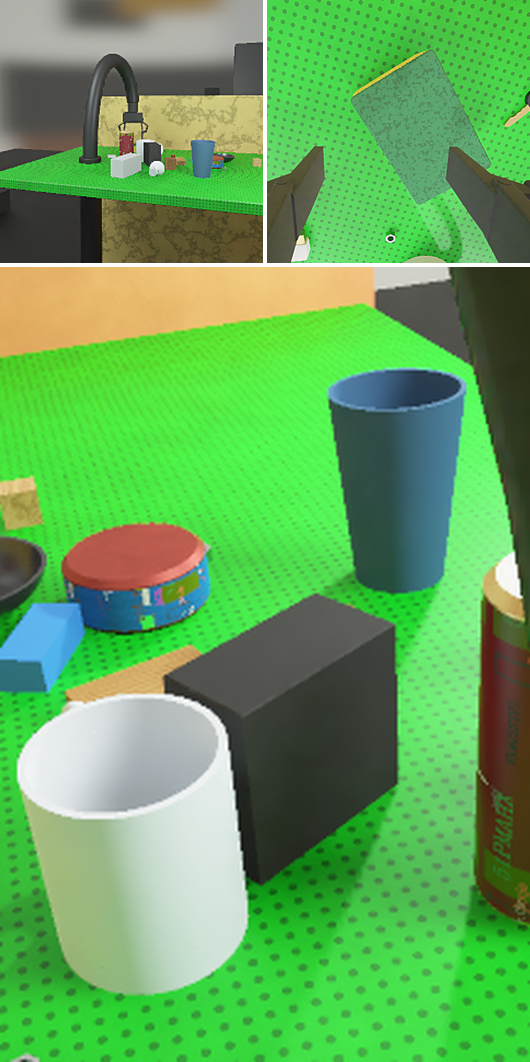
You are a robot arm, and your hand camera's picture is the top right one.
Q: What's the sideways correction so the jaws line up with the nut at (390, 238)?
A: right by 1.1 centimeters
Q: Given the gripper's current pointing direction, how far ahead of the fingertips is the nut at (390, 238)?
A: 5.7 centimeters
